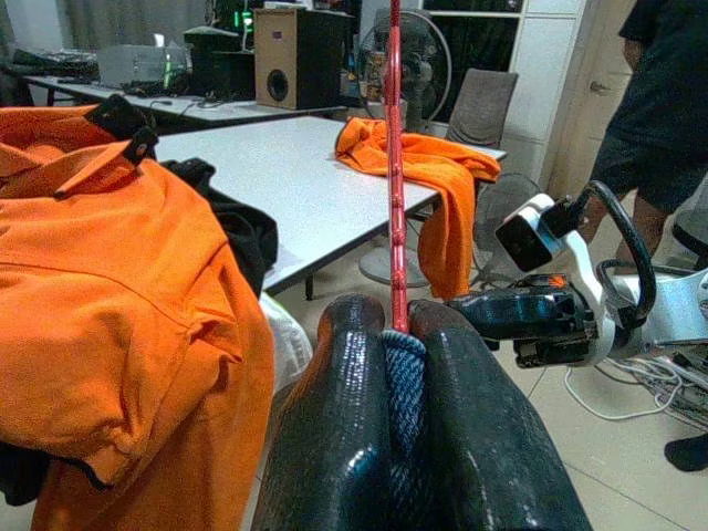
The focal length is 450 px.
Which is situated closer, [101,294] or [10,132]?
[101,294]

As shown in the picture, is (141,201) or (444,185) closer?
(141,201)

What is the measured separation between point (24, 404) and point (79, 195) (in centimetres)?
18.2

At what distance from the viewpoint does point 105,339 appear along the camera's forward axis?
0.301 meters

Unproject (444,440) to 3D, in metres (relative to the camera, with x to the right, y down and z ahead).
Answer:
(0.012, 0.023, 0.060)

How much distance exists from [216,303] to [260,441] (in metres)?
0.148

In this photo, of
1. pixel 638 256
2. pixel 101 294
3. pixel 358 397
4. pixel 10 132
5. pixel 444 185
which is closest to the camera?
pixel 358 397

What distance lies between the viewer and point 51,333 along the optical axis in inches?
11.12

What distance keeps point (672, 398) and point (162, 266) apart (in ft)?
5.136

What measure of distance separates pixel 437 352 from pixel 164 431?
11.82 inches

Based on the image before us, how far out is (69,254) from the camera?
328 mm

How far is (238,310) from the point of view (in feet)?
1.297

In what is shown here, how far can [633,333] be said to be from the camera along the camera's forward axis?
28.4cm

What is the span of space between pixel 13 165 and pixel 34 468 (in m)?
0.258

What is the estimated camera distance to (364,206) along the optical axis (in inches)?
29.32

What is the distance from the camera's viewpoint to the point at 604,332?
27.5 cm

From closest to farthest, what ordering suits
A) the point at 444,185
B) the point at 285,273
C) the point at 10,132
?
the point at 10,132 < the point at 285,273 < the point at 444,185

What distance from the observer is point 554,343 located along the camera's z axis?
11.06 inches

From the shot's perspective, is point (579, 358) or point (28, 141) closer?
point (579, 358)

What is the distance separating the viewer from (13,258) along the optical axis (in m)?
0.314

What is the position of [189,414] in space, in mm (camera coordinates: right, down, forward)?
(-132, 114, 349)

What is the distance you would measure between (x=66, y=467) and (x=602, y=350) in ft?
1.211

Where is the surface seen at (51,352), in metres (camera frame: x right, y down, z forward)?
(-0.193, 0.052, 0.279)
